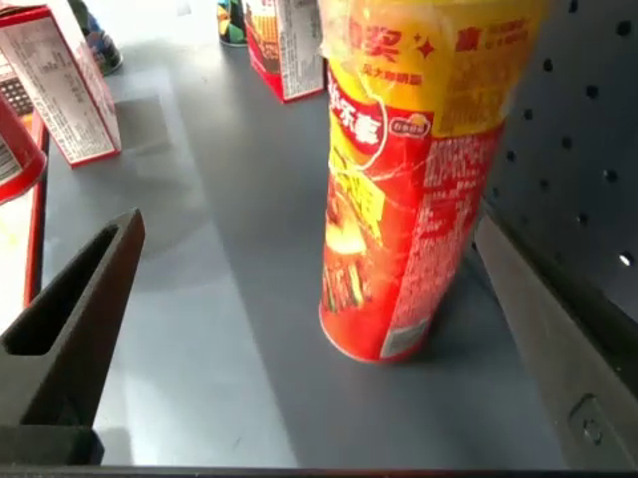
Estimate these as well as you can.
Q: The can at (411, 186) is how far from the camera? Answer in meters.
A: Depth: 0.153 m.
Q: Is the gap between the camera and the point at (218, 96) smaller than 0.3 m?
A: no
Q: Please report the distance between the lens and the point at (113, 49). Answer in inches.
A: I'd estimate 18.9 in.
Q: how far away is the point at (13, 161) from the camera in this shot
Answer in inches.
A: I'd say 9.6 in.
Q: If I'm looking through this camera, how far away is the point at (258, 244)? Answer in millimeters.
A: 325 mm, roughly.
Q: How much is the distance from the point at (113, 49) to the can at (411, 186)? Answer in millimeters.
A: Somewhere around 469 mm.
